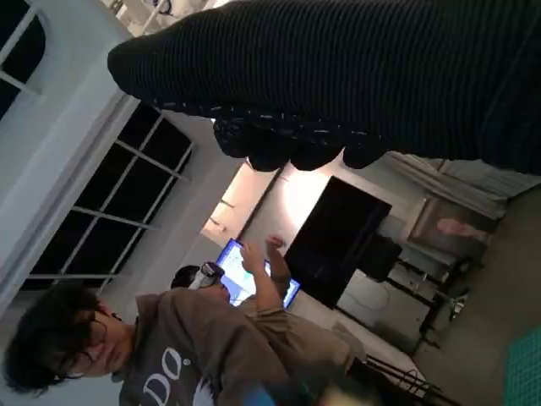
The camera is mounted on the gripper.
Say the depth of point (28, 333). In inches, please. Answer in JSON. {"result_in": 24.6}
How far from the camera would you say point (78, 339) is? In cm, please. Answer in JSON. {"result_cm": 64.4}
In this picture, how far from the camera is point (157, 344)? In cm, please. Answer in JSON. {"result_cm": 72.2}
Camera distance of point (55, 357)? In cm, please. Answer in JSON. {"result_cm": 62.9}
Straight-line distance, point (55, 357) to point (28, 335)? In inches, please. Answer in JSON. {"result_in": 2.5}
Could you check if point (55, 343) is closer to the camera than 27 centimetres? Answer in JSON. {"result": false}
